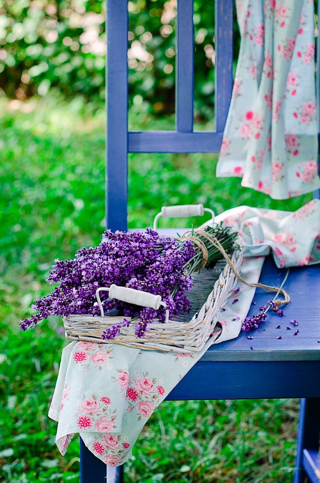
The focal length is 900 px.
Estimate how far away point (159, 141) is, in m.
1.909
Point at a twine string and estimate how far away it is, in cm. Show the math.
Location: (230, 262)
Opposite edges: (185, 232), (288, 302)
Size in pixels = sqrt((288 - 185)^2 + (302 - 232)^2) = 125 px
Real size ≈ 21.2 cm
Depth = focal length * real size / size in pixels = 900 * 21.2 / 125 = 152.6 cm
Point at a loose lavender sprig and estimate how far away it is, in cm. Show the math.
Location: (263, 311)
Opposite edges: (245, 332), (289, 269)
Size in pixels = sqrt((289 - 245)^2 + (332 - 269)^2) = 77 px
Real size ≈ 11.9 cm
Depth = focal length * real size / size in pixels = 900 * 11.9 / 77 = 139.1 cm
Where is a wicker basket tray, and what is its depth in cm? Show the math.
Location: (173, 329)
Opposite edges: (67, 338), (233, 289)
Size in pixels = sqrt((233 - 67)^2 + (338 - 289)^2) = 173 px
Real size ≈ 24.9 cm
Depth = focal length * real size / size in pixels = 900 * 24.9 / 173 = 129.5 cm
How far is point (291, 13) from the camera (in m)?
1.857
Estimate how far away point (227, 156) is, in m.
1.960
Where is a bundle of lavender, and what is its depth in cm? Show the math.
Location: (131, 272)
Opposite edges: (21, 320), (235, 243)
Size in pixels = sqrt((235 - 21)^2 + (320 - 243)^2) = 227 px
Real size ≈ 33.7 cm
Depth = focal length * real size / size in pixels = 900 * 33.7 / 227 = 133.6 cm
